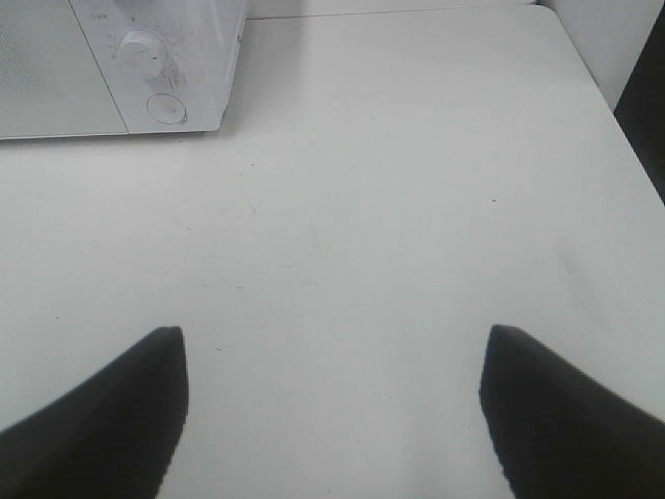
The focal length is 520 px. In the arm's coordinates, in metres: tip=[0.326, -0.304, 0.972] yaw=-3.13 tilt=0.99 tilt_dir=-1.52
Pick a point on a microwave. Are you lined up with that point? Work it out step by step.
Microwave: pixel (90, 67)
Going straight down, the gripper lands: below the image
Offset right in the image ≈ -0.218 m
Offset up in the image ≈ 0.345 m
Image right, in the arm's axes = (cos(yaw), sin(yaw)) = (cos(-3.13), sin(-3.13)) = (-1.000, -0.012)
Image up, in the arm's axes = (-sin(yaw), cos(yaw)) = (0.012, -1.000)
Move = offset right × image right + offset up × image up = -0.218 × (-1.000, -0.012) + 0.345 × (0.012, -1.000) = (0.222, -0.342) m
Target = tip + move = (0.326, -0.304) + (0.222, -0.342) = (0.548, -0.646) m
Distance to move = √(0.222² + (-0.342)²) = 0.408 m
Lined up (within 0.02 m)? 0.408 ≥ 0.02, so no
